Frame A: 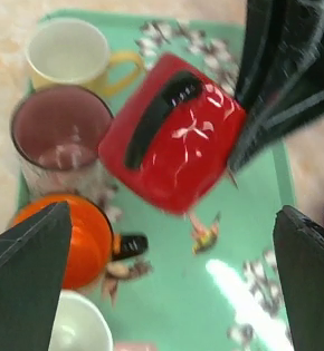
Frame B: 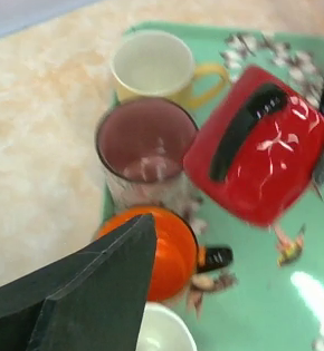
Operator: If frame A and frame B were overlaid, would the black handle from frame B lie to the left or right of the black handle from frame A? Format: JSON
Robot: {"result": "right"}
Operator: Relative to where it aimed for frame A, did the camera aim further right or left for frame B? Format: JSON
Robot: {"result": "left"}
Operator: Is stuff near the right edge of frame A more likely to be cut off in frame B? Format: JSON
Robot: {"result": "yes"}
